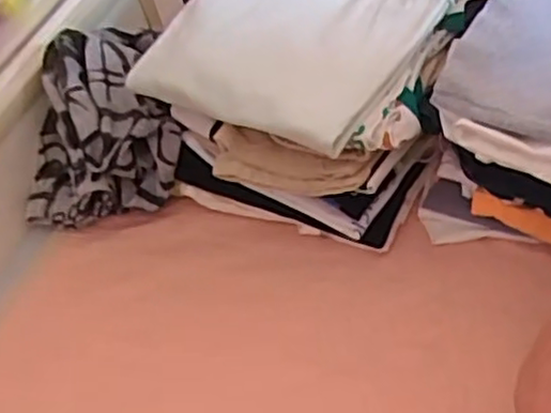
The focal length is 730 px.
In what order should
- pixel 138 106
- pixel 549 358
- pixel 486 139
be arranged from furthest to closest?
pixel 138 106
pixel 486 139
pixel 549 358

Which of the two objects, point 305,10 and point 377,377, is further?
point 305,10

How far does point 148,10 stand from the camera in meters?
0.753

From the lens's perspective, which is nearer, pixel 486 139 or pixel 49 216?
pixel 486 139

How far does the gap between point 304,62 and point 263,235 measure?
16.3 cm

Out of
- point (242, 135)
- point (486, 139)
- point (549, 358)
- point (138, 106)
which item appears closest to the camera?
point (549, 358)

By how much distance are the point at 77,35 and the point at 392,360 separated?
1.176 feet

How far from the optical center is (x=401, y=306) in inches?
21.79

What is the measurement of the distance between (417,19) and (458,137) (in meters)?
0.114

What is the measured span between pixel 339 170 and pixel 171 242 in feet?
0.592

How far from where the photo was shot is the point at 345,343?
542 millimetres

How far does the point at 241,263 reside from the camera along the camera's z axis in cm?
61.1

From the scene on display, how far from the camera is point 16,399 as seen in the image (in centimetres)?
55.4

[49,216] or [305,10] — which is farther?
[49,216]

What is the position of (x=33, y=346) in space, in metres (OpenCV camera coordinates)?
(-0.181, 0.106, 0.583)

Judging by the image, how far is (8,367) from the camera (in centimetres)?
57.3

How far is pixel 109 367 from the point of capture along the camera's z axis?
0.562 metres

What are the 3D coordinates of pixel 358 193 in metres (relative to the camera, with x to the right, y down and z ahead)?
(0.062, -0.010, 0.533)

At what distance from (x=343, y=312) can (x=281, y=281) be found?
0.063 meters

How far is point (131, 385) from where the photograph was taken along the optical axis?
553 millimetres

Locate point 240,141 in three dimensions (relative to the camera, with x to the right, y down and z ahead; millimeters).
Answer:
(-25, -48, 550)

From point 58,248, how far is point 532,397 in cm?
43.0

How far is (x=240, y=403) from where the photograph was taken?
20.88 inches
